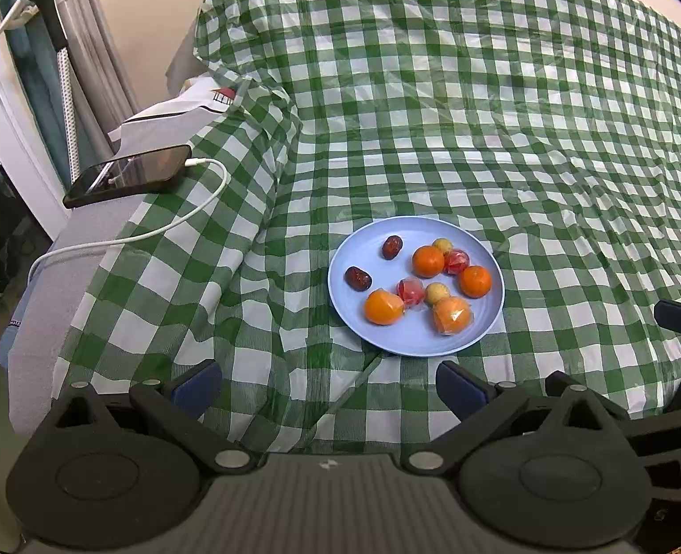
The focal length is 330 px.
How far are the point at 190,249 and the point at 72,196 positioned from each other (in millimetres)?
174

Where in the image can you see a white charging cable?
(133, 239)

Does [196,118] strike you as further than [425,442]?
Yes

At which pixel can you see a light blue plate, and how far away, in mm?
[429, 344], 318 mm

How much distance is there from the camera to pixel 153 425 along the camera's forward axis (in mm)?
69

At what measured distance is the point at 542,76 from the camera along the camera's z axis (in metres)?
0.502

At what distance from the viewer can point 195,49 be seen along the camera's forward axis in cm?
50.6

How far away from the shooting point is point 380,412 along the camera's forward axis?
28.0 centimetres

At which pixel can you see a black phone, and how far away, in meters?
(128,175), 0.290 meters

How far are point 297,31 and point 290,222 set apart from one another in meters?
0.392

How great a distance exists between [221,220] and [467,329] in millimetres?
285

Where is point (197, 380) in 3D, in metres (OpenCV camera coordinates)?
(-0.054, 0.039, 0.111)

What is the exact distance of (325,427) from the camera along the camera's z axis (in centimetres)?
27.0

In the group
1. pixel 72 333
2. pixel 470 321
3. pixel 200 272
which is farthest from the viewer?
pixel 470 321

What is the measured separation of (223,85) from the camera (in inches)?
18.24

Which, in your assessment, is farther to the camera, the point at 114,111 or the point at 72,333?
the point at 114,111

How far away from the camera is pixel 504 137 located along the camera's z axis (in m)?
0.551

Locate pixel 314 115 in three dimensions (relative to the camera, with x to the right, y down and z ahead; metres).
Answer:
(-0.048, -0.313, 0.583)

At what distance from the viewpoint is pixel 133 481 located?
0.142ft

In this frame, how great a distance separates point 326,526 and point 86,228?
33.4cm
